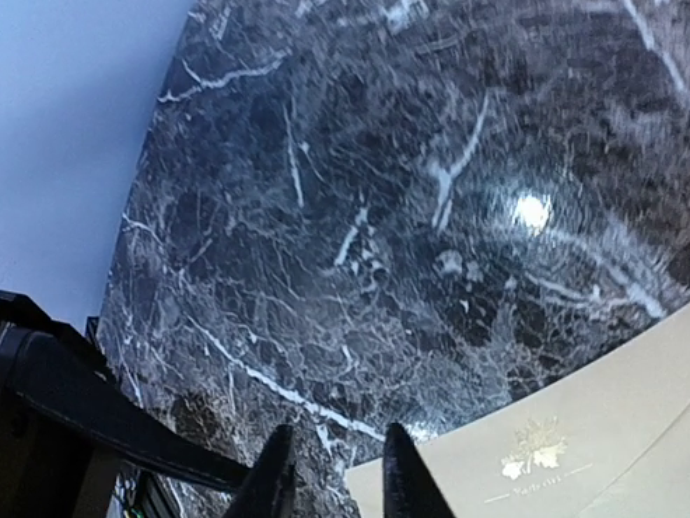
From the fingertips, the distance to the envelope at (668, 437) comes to 0.132 m.
